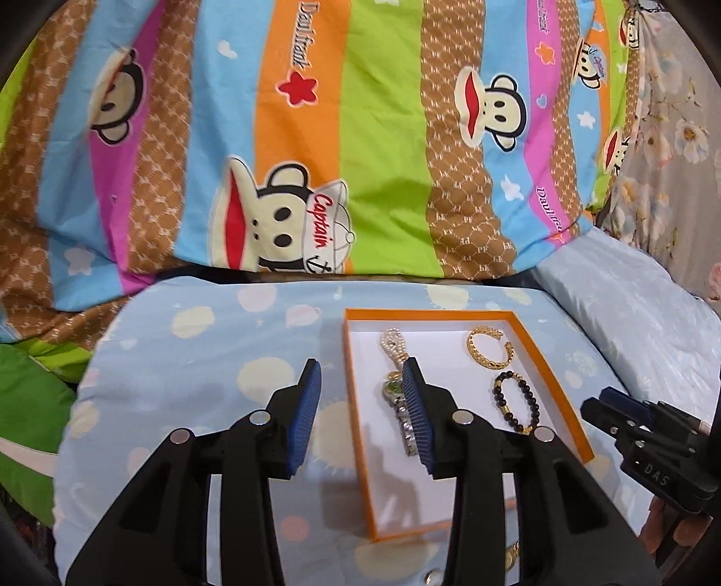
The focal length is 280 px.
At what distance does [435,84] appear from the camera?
394 millimetres

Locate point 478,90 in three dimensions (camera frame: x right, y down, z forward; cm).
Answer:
(24.3, -41.4, 41.7)

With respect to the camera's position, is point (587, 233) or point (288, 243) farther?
point (587, 233)

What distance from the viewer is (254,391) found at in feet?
0.69

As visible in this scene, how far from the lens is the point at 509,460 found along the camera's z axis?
5.7cm

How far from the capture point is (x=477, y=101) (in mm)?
424

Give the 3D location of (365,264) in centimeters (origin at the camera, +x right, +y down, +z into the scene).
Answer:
(0.7, -4.2, 40.8)

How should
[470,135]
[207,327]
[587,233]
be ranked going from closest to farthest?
[207,327] → [470,135] → [587,233]

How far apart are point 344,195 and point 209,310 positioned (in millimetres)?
247

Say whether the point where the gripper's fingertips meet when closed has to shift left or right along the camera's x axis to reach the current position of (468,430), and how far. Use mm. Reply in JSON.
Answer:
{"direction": "right", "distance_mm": 31}

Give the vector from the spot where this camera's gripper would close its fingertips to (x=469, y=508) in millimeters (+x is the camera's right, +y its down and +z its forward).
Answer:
(23, 11, -88)

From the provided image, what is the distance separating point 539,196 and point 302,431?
0.67 m

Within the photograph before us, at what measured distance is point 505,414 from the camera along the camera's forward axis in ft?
0.72

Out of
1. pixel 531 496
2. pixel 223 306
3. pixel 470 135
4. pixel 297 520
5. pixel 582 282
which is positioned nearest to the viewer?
pixel 531 496

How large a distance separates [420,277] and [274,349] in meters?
0.27

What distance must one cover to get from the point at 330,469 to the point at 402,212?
0.38 meters

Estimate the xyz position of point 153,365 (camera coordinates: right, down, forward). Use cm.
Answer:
(-19.6, 6.9, 20.3)

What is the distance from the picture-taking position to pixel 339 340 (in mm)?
273

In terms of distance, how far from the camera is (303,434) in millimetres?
78

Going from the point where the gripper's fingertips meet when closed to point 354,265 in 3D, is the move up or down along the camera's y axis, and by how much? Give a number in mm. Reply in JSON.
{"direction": "up", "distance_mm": 74}

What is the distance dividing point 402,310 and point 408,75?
0.42 m

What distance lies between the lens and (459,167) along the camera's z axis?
1.420 feet

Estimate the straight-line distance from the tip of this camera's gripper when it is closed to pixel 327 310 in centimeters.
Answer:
17.7

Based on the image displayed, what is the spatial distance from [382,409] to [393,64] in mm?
519

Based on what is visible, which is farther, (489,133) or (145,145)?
(489,133)

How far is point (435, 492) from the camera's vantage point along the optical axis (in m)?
0.16

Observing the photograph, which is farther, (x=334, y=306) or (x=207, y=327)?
(x=334, y=306)
